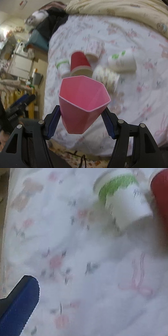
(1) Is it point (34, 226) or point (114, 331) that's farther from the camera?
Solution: point (34, 226)
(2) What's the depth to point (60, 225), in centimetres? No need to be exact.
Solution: 29
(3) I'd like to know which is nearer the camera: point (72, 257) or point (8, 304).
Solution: point (8, 304)
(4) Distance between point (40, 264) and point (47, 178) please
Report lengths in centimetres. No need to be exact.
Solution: 15
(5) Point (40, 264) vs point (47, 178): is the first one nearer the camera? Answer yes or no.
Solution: Yes.
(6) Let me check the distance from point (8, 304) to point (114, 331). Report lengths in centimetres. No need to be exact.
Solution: 18
